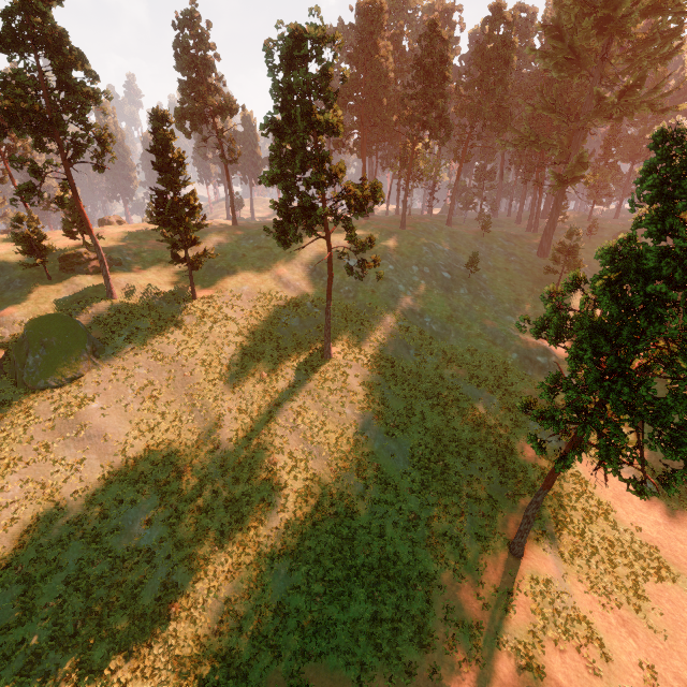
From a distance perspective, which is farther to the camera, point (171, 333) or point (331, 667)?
point (171, 333)

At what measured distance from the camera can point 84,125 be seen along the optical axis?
2786 cm

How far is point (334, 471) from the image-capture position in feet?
85.6

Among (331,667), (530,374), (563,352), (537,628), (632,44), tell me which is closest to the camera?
(331,667)

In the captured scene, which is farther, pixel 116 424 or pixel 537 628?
pixel 116 424

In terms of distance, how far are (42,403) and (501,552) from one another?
33.2 m

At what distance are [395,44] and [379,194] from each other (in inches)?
2162

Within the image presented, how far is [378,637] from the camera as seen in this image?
749 inches

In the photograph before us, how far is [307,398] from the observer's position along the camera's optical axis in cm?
2977

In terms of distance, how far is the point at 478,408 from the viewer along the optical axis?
31.5 m

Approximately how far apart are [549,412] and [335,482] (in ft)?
54.2

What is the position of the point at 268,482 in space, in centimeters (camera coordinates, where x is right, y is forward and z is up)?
(-525, 2419, -979)

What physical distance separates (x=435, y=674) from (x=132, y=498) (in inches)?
788

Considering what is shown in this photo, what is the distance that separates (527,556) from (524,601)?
9.17 feet

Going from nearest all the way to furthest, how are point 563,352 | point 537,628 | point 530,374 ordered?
point 537,628, point 530,374, point 563,352

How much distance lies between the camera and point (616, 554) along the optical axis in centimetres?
2264

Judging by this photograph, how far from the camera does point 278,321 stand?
35.7m

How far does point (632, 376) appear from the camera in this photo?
12.6m

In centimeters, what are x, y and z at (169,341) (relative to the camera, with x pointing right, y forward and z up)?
(-1549, 3050, 14)

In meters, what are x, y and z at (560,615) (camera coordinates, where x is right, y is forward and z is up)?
(12.43, 19.64, -15.56)

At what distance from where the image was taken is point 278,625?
62.6 ft

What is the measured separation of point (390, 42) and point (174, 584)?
72015 millimetres

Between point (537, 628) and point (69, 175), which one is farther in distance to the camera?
point (69, 175)
